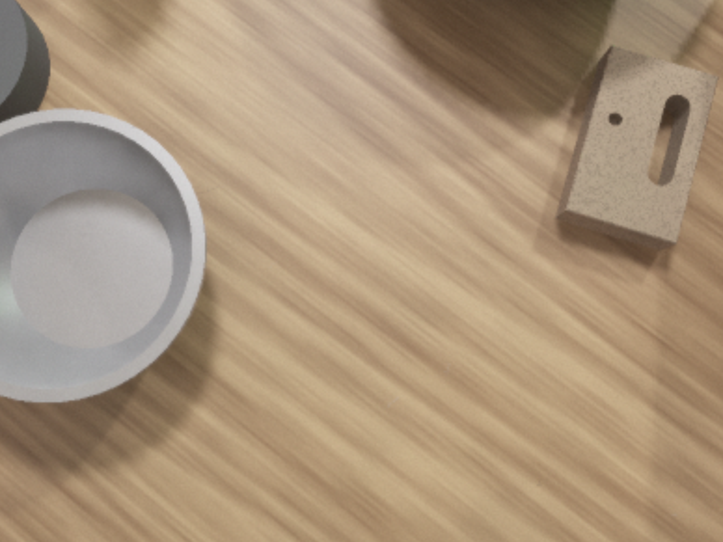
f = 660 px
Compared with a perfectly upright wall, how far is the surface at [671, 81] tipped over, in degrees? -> Around 90°.
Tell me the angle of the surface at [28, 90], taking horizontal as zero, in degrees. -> Around 90°.
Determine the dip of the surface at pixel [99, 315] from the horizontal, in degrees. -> Around 0°.
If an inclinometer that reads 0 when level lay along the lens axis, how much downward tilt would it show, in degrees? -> Around 80°.
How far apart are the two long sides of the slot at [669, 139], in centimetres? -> Around 1 cm.
